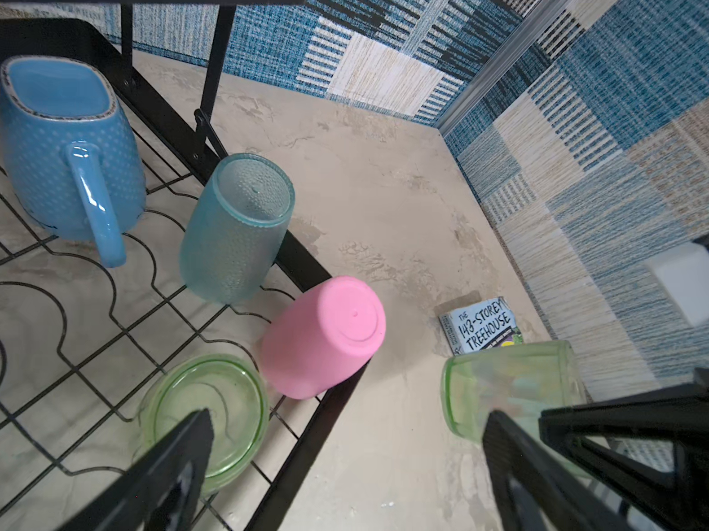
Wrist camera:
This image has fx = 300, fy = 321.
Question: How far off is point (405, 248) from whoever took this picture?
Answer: about 48.2 cm

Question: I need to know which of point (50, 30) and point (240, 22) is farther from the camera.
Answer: point (240, 22)

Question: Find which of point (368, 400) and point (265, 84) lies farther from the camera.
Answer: point (265, 84)

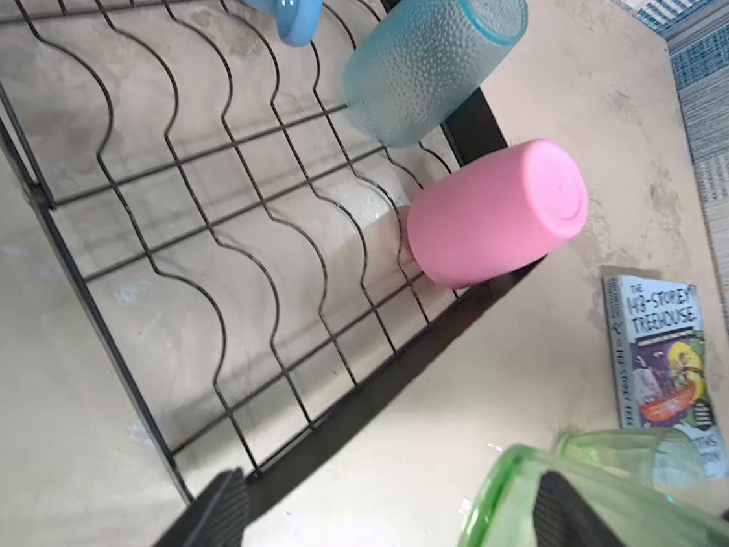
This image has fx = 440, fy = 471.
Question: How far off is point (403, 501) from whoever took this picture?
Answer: about 30.2 cm

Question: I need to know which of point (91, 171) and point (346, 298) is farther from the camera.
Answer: point (346, 298)

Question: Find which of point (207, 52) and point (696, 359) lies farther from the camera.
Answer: point (696, 359)

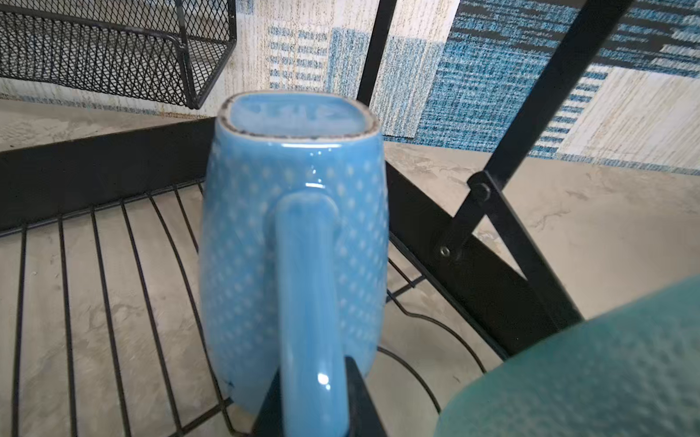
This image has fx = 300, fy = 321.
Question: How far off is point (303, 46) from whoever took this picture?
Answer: about 31.9 cm

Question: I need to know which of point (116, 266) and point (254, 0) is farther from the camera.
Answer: point (254, 0)

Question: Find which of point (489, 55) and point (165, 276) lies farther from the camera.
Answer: point (489, 55)

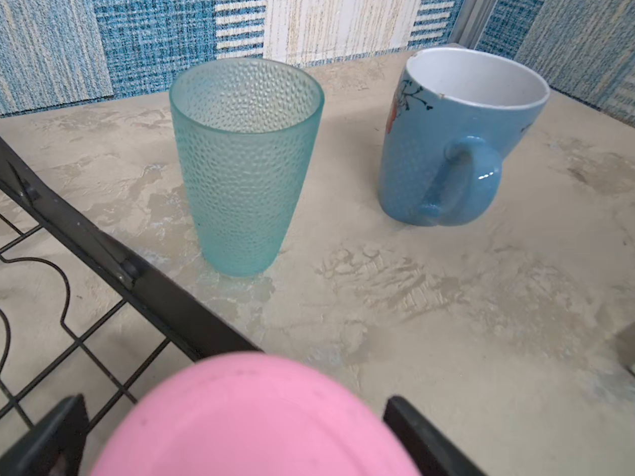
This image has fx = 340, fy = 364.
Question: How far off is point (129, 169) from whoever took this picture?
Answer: about 26.3 cm

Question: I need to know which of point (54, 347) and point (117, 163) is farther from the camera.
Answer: point (117, 163)

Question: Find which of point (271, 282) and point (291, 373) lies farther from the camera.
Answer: point (271, 282)

